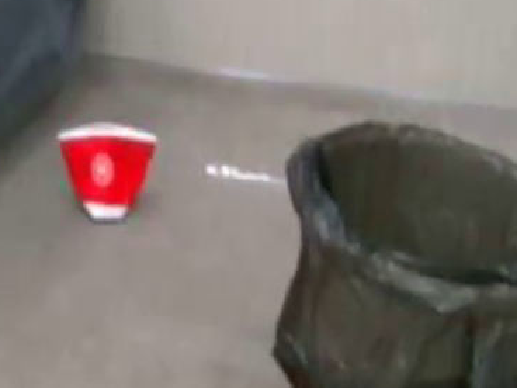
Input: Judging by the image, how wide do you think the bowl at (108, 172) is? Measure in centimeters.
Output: Something like 12.3 cm.
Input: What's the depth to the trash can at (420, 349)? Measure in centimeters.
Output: Maybe 54.0 cm.
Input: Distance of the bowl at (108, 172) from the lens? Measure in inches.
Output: 41.4 in from the camera.
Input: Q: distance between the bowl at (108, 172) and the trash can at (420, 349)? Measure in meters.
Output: 0.602 m or so.
